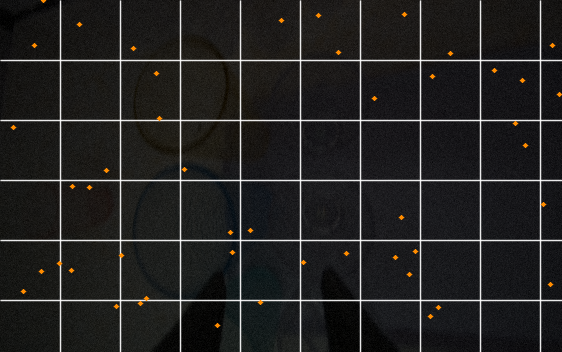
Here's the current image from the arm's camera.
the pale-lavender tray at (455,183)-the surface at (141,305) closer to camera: the pale-lavender tray at (455,183)
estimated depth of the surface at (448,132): 21 cm
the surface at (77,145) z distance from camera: 38 cm
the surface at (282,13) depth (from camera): 23 cm
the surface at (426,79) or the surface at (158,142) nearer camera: the surface at (158,142)
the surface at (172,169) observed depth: 14 cm
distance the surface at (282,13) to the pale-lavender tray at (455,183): 26 cm
